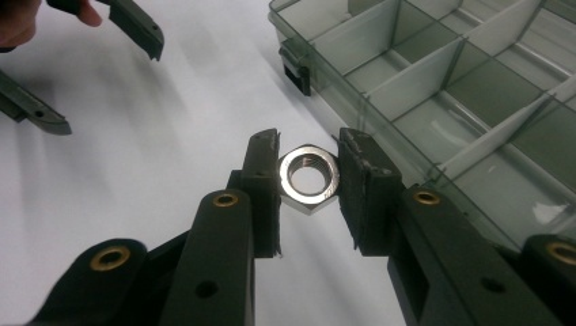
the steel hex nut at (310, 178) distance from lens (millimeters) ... 175
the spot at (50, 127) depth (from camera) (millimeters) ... 153
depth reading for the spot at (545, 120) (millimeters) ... 137
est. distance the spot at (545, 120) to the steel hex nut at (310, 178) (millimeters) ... 117
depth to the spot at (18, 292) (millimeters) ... 172
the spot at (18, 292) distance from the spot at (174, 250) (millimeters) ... 178
